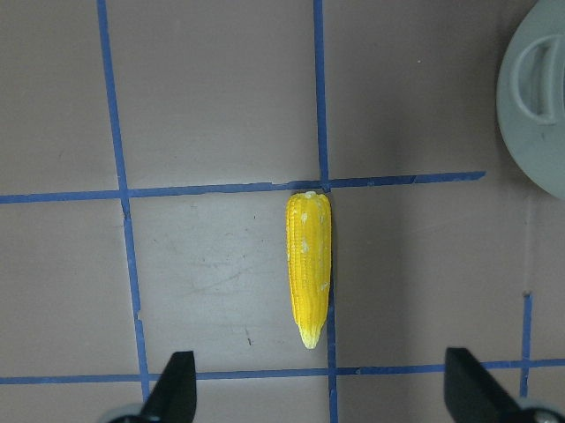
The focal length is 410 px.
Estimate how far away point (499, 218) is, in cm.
47.7
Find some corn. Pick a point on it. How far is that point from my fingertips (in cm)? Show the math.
Where the fingertips would meet: at (316, 359), depth ≈ 16.0 cm
Corn: at (309, 215), depth ≈ 43.1 cm
Ahead = object depth - fingertip depth = 43.1 - 16.0 = 27.1 cm
Right of the fingertips ≈ 1.3 cm
Down from the fingertips ≈ -5.3 cm
Straight-line distance = √(ahead² + right² + down²) = √(27.1² + 1.3² + (-5.3)²) = 27.6 cm
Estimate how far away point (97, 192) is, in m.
0.485
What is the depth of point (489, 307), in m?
0.495
